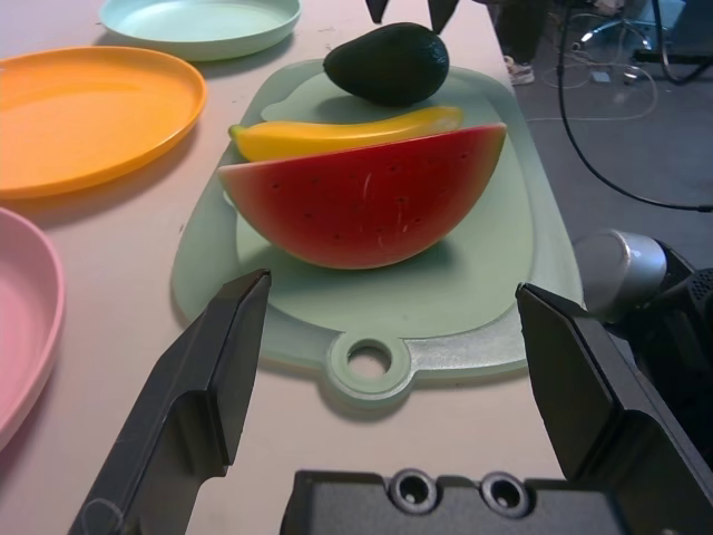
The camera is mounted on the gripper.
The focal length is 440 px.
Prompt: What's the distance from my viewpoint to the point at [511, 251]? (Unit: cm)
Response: Its depth is about 22.4 cm.

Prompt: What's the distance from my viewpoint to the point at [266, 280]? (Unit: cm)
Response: Its depth is about 12.1 cm.

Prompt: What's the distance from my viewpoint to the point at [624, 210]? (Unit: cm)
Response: Its depth is about 158.5 cm.

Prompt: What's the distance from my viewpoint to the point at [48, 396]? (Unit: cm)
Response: Its depth is about 17.1 cm.

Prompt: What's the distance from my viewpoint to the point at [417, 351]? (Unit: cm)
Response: Its depth is about 18.2 cm.

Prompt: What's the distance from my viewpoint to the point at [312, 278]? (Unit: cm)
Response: Its depth is about 20.9 cm.

